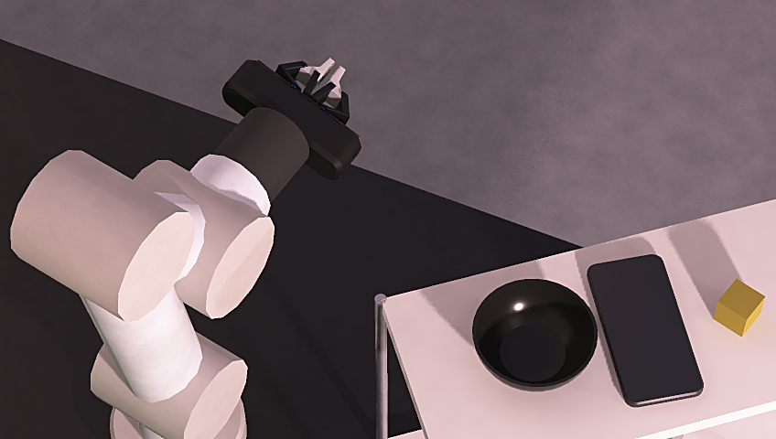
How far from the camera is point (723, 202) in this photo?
129.95 inches

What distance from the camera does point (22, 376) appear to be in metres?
2.06

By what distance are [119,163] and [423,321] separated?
1.900 feet

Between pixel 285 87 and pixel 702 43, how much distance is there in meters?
1.76

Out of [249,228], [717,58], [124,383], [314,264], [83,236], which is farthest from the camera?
[717,58]

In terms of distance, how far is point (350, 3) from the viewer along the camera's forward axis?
354.0 centimetres

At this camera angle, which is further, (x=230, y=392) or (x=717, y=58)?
(x=717, y=58)

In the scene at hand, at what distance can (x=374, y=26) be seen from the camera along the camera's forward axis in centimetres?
351.1

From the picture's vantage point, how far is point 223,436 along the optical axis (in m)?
1.98

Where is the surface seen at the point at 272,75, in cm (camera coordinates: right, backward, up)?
(-10.9, -186.0, 13.5)

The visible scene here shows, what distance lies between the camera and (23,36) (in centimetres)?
350.0

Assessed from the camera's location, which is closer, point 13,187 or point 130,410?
point 130,410

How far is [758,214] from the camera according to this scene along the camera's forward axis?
182.1 cm

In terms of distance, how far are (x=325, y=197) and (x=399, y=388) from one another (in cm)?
25.3

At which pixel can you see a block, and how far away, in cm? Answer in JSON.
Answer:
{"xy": [738, 307], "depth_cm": 173.1}

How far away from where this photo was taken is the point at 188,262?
5.610 feet

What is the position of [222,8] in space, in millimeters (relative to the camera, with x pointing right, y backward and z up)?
(-294, -3534, 376)

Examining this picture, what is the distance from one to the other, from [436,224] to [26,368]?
18.30 inches
